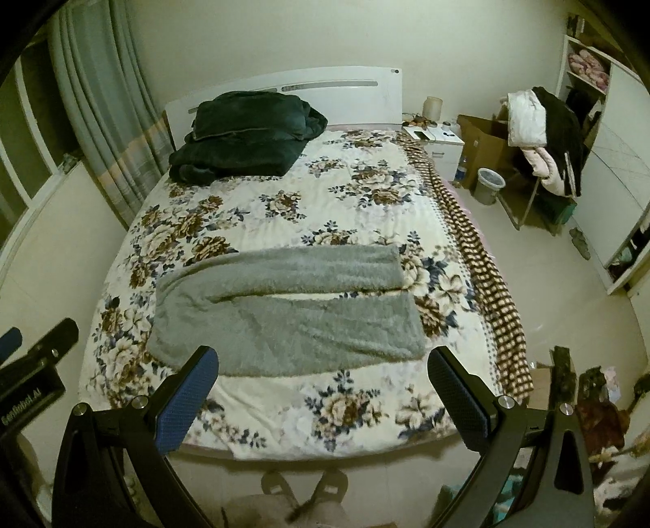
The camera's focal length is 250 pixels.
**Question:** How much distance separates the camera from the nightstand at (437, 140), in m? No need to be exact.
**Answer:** Around 1.52m.

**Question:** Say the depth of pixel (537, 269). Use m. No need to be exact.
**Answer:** 1.37m.

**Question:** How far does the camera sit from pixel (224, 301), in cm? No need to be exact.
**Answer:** Close to 79cm.

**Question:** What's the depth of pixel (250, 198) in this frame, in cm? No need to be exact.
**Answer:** Estimated at 112cm.

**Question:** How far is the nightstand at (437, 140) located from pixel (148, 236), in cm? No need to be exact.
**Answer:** Around 196cm, point to point.

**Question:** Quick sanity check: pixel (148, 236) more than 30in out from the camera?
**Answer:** Yes

